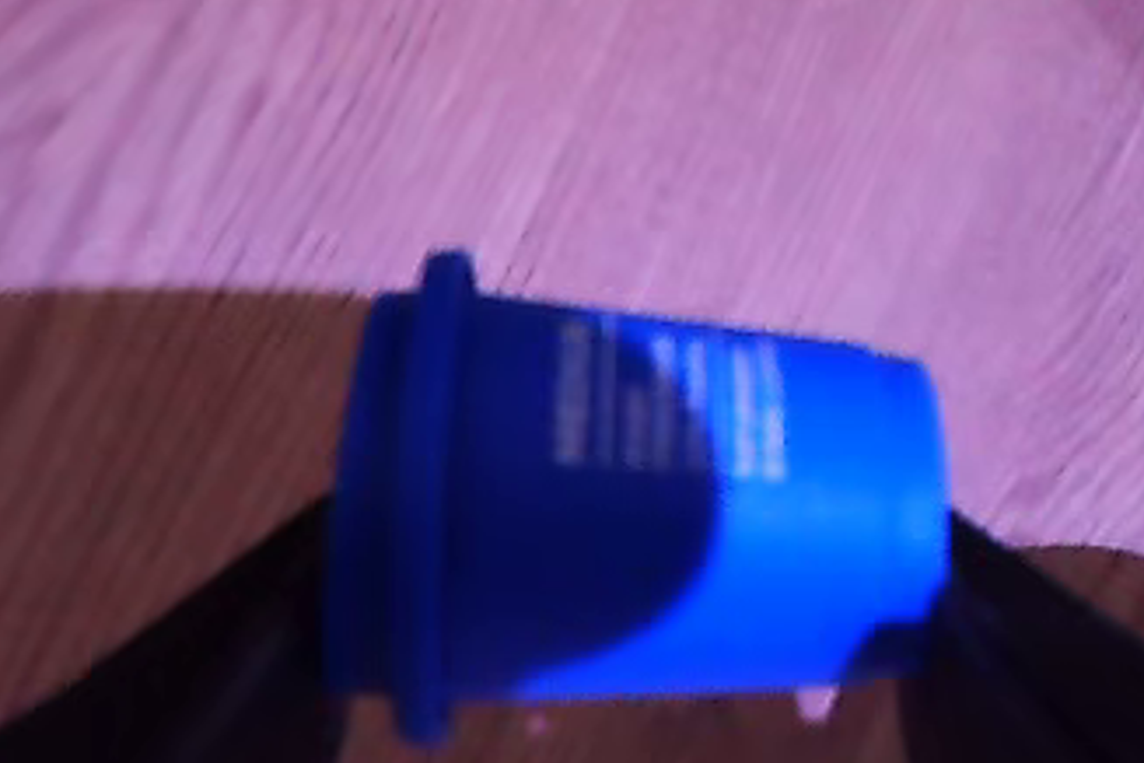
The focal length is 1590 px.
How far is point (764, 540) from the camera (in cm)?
10.2
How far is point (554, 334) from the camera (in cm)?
10.7
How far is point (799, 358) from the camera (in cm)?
11.2
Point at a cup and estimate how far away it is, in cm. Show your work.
Position in the image: (596, 505)
Edges: (341, 475), (924, 611)
Size in pixels = sqrt((924 - 341)^2 + (611 - 475)^2) = 599 px
True size ≈ 4.0 cm
Depth = focal length * true size / size in pixels = 1590 * 4.0 / 599 = 10.6 cm
